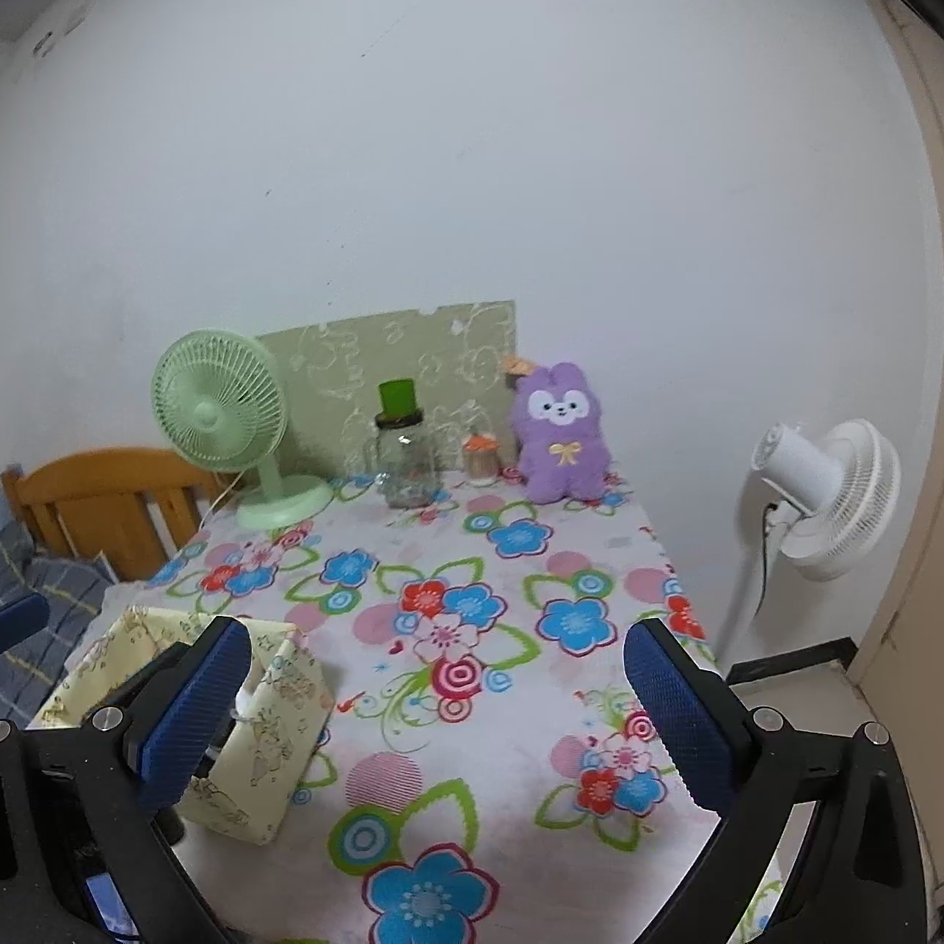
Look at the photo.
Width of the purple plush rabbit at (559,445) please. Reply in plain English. Close to 0.130 m.
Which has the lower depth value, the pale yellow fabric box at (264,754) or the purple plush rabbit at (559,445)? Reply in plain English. The pale yellow fabric box is in front.
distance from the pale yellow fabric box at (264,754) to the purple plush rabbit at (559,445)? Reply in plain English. Somewhere around 0.533 m.
